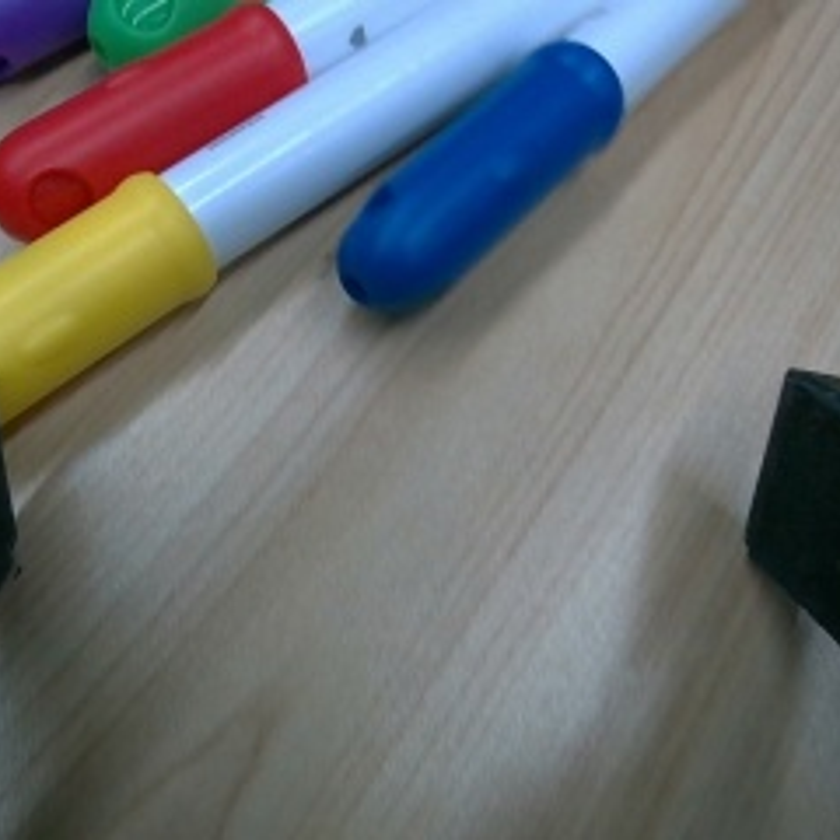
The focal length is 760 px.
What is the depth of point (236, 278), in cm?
10.9
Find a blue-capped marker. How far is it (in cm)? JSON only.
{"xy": [446, 204], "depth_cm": 9.7}
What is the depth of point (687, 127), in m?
0.120
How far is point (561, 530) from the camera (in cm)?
9.5
